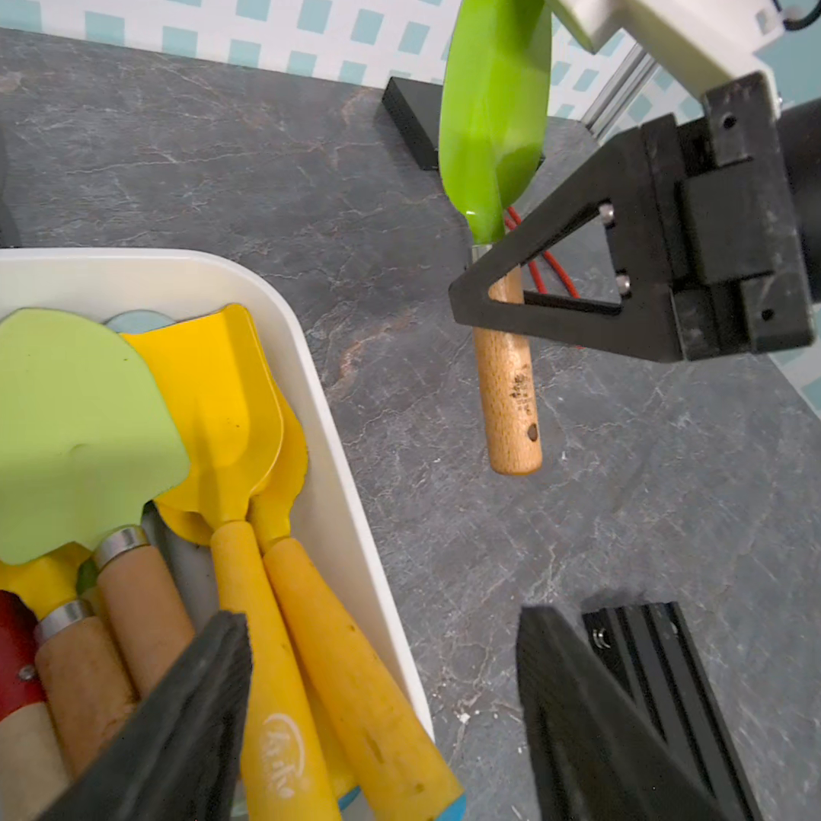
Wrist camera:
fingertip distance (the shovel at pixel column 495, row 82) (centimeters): 18.0
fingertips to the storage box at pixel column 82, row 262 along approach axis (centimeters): 14.3
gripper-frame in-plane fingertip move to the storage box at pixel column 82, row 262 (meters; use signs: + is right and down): (-0.122, -0.023)
